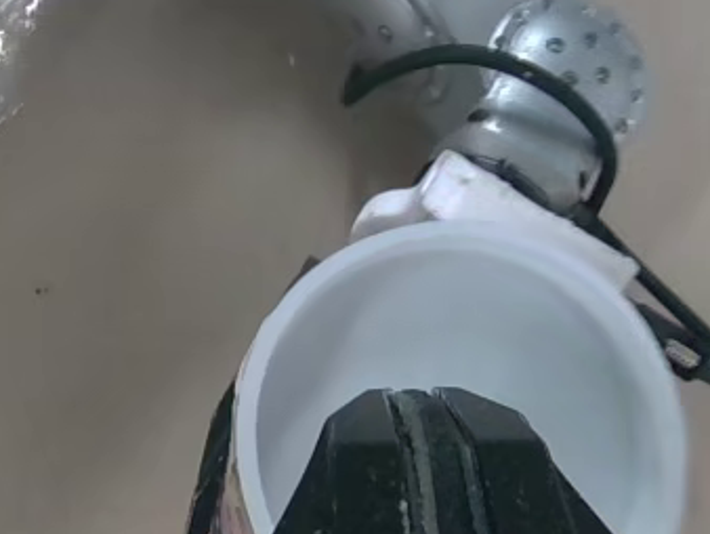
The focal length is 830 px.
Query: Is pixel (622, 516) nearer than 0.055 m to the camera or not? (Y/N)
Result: N
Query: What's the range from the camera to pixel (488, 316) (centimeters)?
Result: Around 13.0 cm
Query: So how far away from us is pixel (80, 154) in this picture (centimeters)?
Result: Around 27.4 cm
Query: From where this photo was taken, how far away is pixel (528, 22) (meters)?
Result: Around 0.249 m
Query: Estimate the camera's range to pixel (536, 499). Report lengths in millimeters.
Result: Around 67 mm
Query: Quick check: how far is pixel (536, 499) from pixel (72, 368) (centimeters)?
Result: Around 20.6 cm
